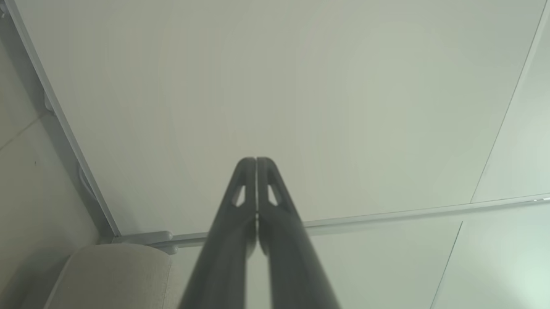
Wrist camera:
Q: How far from the surface at <520, 299> is the surface at <397, 248>? Tell me briefly.
A: Best guess: 0.887 metres.
Q: depth of the surface at <410, 31>
Tell me briefly.
A: Its depth is about 0.689 metres.
Q: how far away is the surface at <397, 248> from the camera in this shot
Tell me briefly.
A: I'd say 1.114 metres.
Q: Depth reading at the surface at <188, 216>? Tell me briefly.
A: I'd say 0.959 metres.
Q: Does the surface at <437, 283> lie beyond 2 metres of the camera? True or false?
A: false
Q: please estimate depth for the surface at <314, 38>
Tell me briefly.
A: Looks like 0.678 metres.
Q: the surface at <101, 215> further from lens than the surface at <520, 299>
True or false?
A: false
